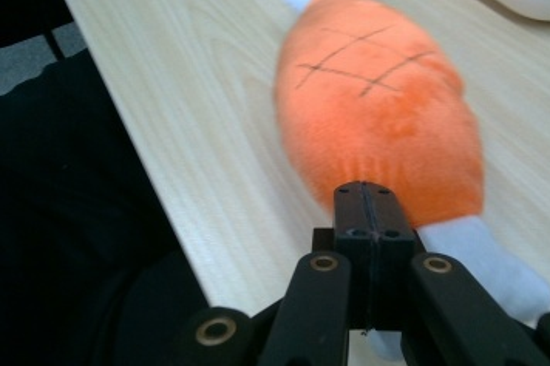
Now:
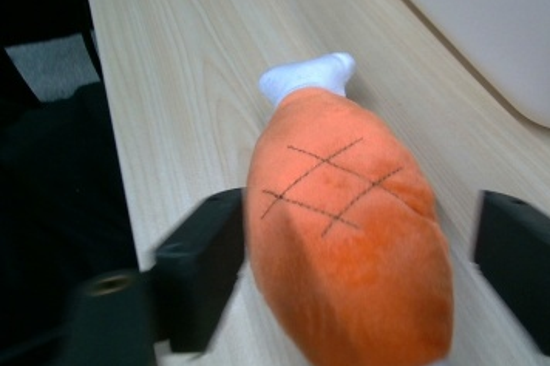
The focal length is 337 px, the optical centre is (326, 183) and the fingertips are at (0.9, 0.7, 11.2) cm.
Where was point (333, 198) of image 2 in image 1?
[370, 66]
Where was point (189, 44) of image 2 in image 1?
out of view
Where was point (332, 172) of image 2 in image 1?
[368, 47]
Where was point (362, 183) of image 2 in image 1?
[397, 57]
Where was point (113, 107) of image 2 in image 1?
[99, 59]
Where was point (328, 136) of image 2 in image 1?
[361, 21]
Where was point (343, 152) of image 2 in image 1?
[377, 33]
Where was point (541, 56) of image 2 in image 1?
out of view
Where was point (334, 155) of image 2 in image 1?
[368, 35]
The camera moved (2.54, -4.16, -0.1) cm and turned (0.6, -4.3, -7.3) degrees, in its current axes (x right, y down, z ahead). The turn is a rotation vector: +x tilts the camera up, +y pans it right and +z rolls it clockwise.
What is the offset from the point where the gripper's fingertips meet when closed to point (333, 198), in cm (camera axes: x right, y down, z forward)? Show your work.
In image 1: (370, 66)
Lens distortion: small
Without the rotation = (370, 66) rotated by (-0.6, 4.3, 7.3) degrees = (410, 77)
Parallax in y = 77 − 198 = -121 px
Pixels from centre = 77 − 183 = -106 px
Depth = (focal length × move down − pixels from centre × move ahead) / parallax = (337 × (-4.16) − (-106) × (-0.1)) / (-121) = (-1401.92 − 10.6) / (-121) = -1412.52 / (-121) = 11.7 cm
Right of the camera = (x − centre x) × depth / focal length = (333 − 326) × 11.7 / 337 = 0.2 cm
Down from the camera = (y − centre y) × depth / focal length = (198 − 183) × 11.7 / 337 = 0.5 cm
From the fingertips = (right, down, depth) − fingertips = (0.2, 0.5, 11.7) − (0.9, 0.7, 11.2) = (-0.7, -0.2, 0.5) cm
Between the fingers? yes
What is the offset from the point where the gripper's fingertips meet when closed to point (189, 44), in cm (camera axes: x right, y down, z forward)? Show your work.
In image 1: out of view, so can't triangulate
Depth by eye ≈ 24.4 cm
Right of the camera ≈ -10.1 cm
Down from the camera ≈ -10.2 cm
From the fingertips = (right, down, depth) − fingertips = (-10.1, -10.2, 24.4) − (0.9, 0.7, 11.2) = (-11.0, -10.9, 13.2) cm
Between the fingers? no
